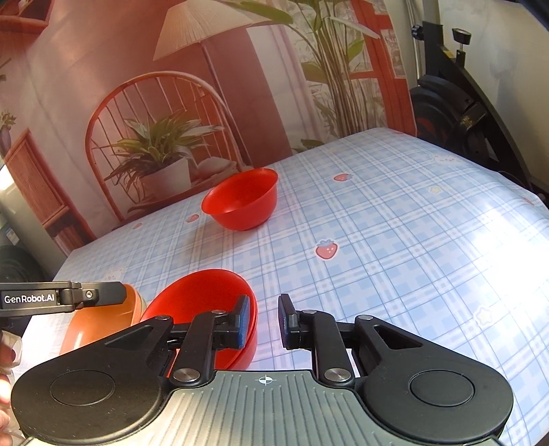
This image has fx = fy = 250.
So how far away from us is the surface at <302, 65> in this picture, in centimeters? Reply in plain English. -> The camera is separated from the surface at <302, 65> by 51.2 centimeters.
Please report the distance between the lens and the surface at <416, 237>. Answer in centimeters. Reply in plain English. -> The depth of the surface at <416, 237> is 24.1 centimeters.
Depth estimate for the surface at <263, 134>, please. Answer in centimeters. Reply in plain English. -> The surface at <263, 134> sits 61.3 centimeters from the camera.
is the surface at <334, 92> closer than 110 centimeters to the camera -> Yes.
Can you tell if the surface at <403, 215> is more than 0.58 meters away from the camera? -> No.
